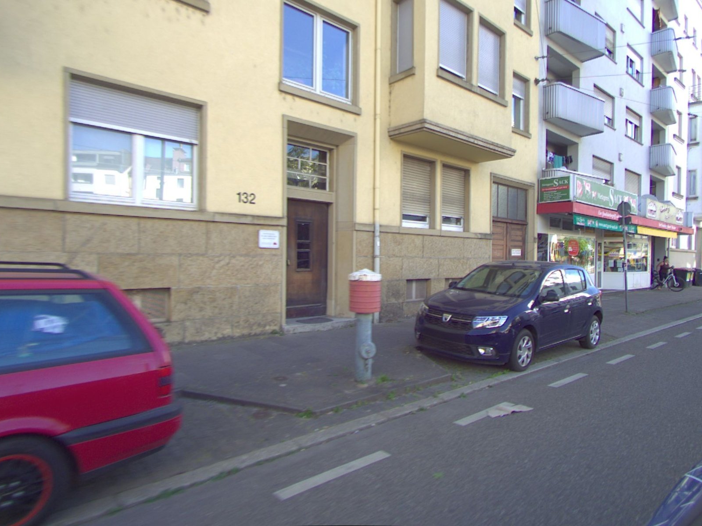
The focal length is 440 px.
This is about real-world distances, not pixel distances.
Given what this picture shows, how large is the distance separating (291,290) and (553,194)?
34.3 feet

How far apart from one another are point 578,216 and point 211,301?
11609 mm

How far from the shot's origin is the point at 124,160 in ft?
21.0

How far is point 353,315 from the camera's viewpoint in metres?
9.00

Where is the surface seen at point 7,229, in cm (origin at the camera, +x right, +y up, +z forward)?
(-420, 39, 530)

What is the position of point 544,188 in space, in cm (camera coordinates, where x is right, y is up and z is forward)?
(628, 233, 1414)

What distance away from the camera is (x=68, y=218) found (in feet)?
18.7

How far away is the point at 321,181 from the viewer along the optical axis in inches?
381

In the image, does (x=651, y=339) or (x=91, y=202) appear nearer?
(x=91, y=202)

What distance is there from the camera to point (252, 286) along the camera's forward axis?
7.50 m

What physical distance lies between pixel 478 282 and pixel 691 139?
2801 cm

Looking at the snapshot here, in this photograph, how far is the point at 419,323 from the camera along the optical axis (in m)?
6.80

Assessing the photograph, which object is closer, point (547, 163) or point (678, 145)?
point (547, 163)

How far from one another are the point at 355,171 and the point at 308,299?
2727mm

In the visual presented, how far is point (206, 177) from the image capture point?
22.7 ft

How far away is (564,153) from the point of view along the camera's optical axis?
57.7 ft

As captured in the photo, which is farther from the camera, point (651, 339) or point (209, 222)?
point (651, 339)

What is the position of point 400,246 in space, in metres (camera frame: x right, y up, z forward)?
(1.13, 0.37, 9.92)

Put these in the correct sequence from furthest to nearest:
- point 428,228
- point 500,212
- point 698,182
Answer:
point 698,182, point 500,212, point 428,228

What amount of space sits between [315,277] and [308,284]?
22cm

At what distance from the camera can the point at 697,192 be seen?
26.6m

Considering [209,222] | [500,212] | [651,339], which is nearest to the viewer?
[209,222]

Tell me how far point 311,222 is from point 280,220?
1.36 m
